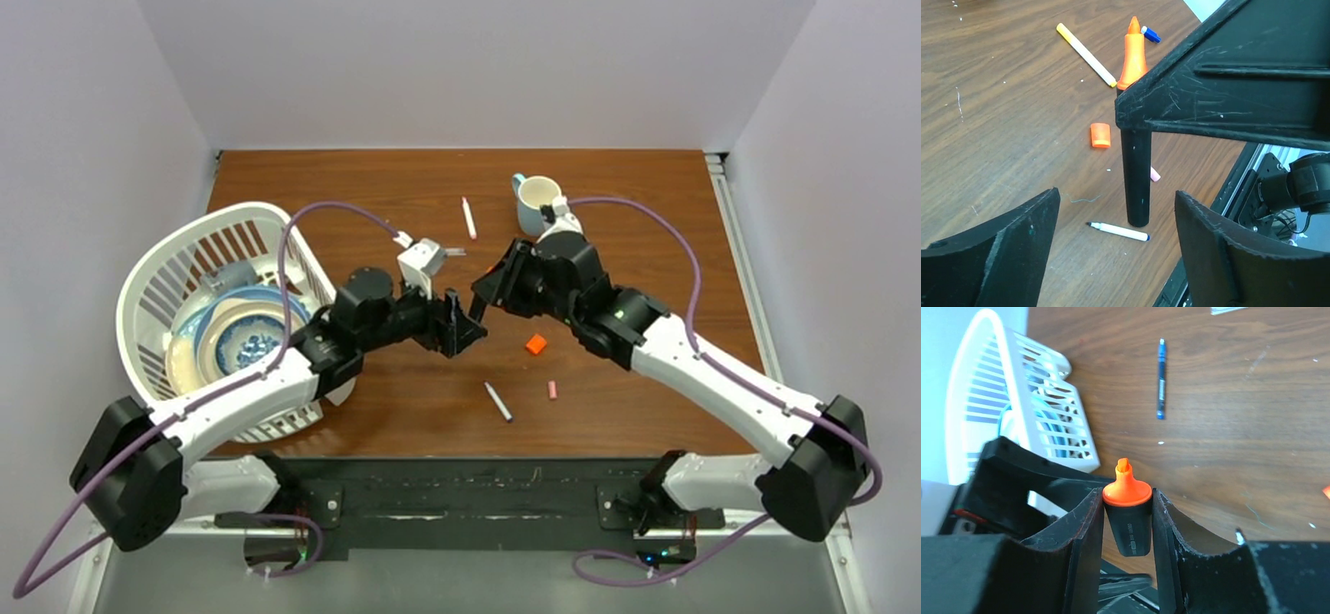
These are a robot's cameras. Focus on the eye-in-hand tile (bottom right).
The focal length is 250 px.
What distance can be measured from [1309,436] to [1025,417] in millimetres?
346

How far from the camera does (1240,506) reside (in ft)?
1.022

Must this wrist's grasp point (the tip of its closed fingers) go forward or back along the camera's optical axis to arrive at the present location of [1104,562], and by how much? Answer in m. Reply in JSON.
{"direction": "back", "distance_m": 0.086}

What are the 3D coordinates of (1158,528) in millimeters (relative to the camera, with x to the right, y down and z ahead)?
(10, 22, 87)

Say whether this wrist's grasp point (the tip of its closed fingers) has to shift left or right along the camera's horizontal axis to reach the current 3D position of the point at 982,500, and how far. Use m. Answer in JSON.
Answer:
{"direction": "left", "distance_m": 0.099}

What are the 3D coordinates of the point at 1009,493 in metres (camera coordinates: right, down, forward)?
(-0.093, 0.022, 0.191)

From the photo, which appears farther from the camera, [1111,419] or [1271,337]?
[1111,419]

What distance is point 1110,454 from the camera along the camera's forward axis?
1.486 ft

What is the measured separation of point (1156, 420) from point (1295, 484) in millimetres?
202

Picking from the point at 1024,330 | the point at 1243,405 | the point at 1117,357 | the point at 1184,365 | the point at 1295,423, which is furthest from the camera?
the point at 1024,330

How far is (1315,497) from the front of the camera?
26.3cm

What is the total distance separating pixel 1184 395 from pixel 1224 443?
92mm

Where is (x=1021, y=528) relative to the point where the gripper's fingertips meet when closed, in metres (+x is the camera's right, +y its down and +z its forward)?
(-0.082, 0.031, 0.043)

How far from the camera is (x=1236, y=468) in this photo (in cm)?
31.4

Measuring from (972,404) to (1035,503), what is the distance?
0.406m

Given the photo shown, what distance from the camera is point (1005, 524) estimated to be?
0.587ft

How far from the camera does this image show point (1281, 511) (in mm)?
283

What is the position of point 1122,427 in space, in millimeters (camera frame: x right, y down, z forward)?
(-14, -62, 434)

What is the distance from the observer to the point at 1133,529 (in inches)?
5.75

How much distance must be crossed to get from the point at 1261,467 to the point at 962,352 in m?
0.568

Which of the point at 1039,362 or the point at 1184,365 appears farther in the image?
the point at 1039,362

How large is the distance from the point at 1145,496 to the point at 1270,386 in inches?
9.69

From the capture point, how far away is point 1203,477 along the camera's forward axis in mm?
343

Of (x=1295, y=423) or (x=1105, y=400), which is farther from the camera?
(x=1105, y=400)

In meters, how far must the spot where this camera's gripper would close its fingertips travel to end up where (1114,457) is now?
0.300

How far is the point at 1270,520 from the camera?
0.290 metres

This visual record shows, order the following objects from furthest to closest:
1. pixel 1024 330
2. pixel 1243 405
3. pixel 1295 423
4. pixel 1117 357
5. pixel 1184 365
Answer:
pixel 1024 330 > pixel 1117 357 > pixel 1184 365 > pixel 1243 405 > pixel 1295 423
